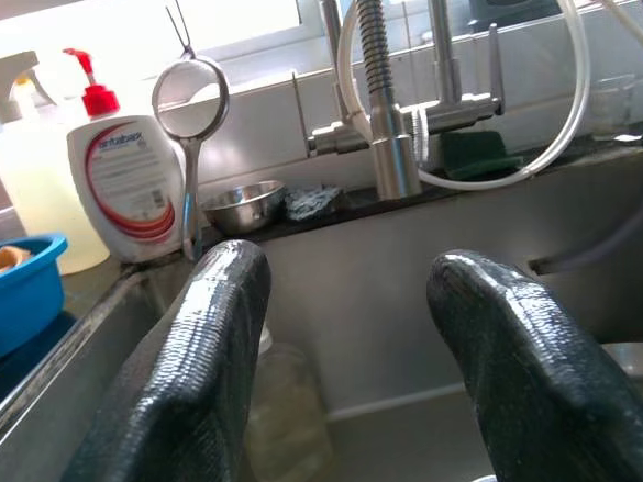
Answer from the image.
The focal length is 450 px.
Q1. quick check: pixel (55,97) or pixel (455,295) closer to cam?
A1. Pixel (455,295)

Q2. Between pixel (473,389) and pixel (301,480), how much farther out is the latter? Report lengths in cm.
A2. Around 32.6 cm

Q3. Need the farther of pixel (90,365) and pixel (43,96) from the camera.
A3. Pixel (43,96)

